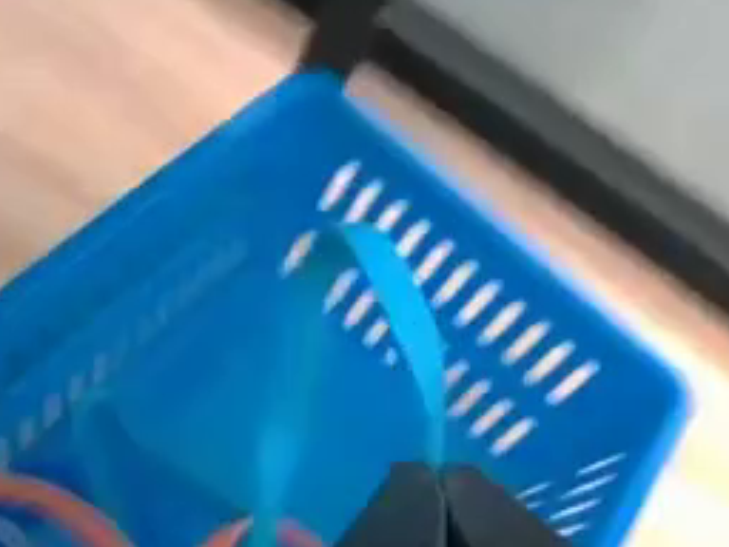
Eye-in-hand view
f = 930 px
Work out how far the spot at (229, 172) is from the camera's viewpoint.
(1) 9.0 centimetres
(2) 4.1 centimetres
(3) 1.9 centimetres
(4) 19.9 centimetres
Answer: 4
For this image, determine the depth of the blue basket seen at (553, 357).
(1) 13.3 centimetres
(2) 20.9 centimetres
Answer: 2
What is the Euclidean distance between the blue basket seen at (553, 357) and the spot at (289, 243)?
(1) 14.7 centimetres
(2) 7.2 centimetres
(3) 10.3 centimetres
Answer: 2
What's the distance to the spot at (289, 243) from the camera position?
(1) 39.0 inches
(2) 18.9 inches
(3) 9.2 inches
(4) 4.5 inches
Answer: 3
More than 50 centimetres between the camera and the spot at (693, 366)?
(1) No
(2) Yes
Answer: 1
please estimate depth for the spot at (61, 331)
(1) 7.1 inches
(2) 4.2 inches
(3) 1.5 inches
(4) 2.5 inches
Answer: 1
